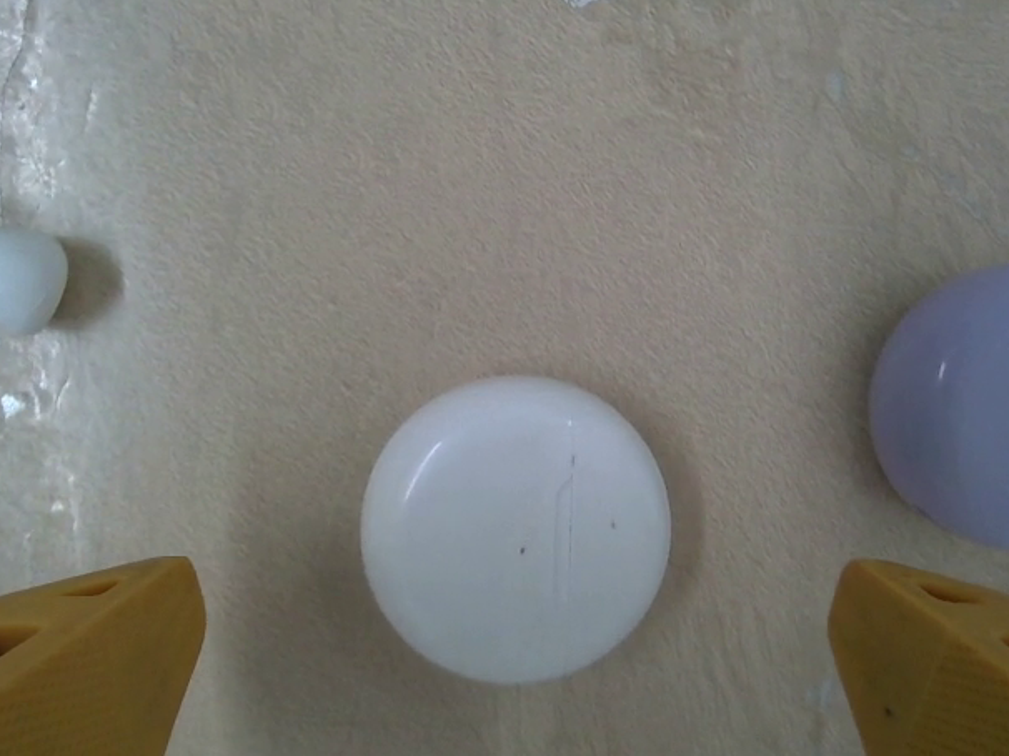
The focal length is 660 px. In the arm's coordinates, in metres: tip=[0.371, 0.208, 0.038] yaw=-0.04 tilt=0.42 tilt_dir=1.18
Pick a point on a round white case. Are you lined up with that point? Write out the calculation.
Round white case: at (515, 528)
Spot straight below the gripper: (510, 575)
Error right in the picture: about 0.001 m
Error up in the picture: about 0.007 m
Picture right, in the arm's axes = (cos(yaw), sin(yaw)) = (cos(-0.04), sin(-0.04)) = (0.999, -0.040)
Picture up, in the arm's axes = (-sin(yaw), cos(yaw)) = (0.040, 0.999)
Move = error right * picture right + error up * picture up = 0.001 * (0.999, -0.040) + 0.007 * (0.040, 0.999) = (0.001, 0.007) m
Goal = tip + move = (0.371, 0.208) + (0.001, 0.007) = (0.372, 0.215) m
Distance to move = sqrt(0.001^2 + 0.007^2) = 0.007 m
Lined up (within 0.02 m)? 0.007 < 0.02, so yes
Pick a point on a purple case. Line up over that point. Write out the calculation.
Purple case: at (973, 408)
Spot straight below the gripper: (510, 575)
Error right in the picture: about 0.075 m
Error up in the picture: about 0.024 m
Picture right, in the arm's axes = (cos(yaw), sin(yaw)) = (cos(-0.04), sin(-0.04)) = (0.999, -0.040)
Picture up, in the arm's axes = (-sin(yaw), cos(yaw)) = (0.040, 0.999)
Move = error right * picture right + error up * picture up = 0.075 * (0.999, -0.040) + 0.024 * (0.040, 0.999) = (0.076, 0.021) m
Goal = tip + move = (0.371, 0.208) + (0.076, 0.021) = (0.447, 0.229) m
Distance to move = sqrt(0.076^2 + 0.021^2) = 0.079 m
Lined up to begin with (within 0.02 m)? 0.079 >= 0.02, so no
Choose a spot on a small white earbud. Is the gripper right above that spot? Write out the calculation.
Small white earbud: at (19, 278)
Spot straight below the gripper: (510, 575)
Error right in the picture: about -0.074 m
Error up in the picture: about 0.045 m
Picture right, in the arm's axes = (cos(yaw), sin(yaw)) = (cos(-0.04), sin(-0.04)) = (0.999, -0.040)
Picture up, in the arm's axes = (-sin(yaw), cos(yaw)) = (0.040, 0.999)
Move = error right * picture right + error up * picture up = -0.074 * (0.999, -0.040) + 0.045 * (0.040, 0.999) = (-0.072, 0.048) m
Goal = tip + move = (0.371, 0.208) + (-0.072, 0.048) = (0.299, 0.256) m
Distance to move = sqrt((-0.072)^2 + 0.048^2) = 0.087 m
Lined up (within 0.02 m)? 0.087 >= 0.02, so no
